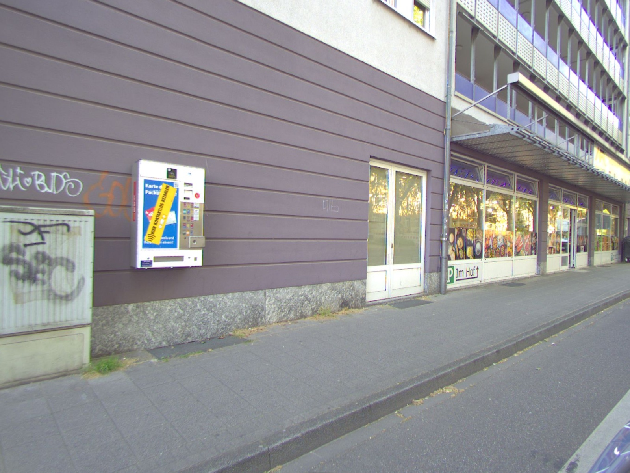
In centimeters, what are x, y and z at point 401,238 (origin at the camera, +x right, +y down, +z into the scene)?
(168, 3, 747)

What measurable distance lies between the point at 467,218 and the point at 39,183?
90.6 feet

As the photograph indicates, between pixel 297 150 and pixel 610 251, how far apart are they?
20307 mm

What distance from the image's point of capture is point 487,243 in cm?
985

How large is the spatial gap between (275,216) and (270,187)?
0.39m

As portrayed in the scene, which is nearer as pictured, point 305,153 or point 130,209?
point 130,209

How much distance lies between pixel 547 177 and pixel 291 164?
1056 cm

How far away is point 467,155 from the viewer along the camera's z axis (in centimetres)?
903

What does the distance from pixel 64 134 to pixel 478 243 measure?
8691mm

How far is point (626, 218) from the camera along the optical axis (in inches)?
827

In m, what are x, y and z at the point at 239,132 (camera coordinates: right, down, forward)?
(-0.93, -1.24, 4.86)

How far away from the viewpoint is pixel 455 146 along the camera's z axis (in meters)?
8.41

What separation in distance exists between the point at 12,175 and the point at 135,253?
1176mm

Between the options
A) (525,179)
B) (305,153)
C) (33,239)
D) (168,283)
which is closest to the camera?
(33,239)

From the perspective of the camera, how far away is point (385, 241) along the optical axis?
715 centimetres

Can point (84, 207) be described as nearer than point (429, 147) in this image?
Yes

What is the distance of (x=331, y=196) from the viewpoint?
5.92 metres

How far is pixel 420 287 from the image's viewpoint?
25.6ft

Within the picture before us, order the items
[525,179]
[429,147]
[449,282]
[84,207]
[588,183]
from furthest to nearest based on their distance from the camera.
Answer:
[588,183], [525,179], [449,282], [429,147], [84,207]

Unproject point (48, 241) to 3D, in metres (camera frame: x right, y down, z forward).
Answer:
(-2.18, 0.04, 3.25)

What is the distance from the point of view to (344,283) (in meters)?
6.17

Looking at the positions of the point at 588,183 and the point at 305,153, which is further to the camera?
the point at 588,183

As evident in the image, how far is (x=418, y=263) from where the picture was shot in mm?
7786
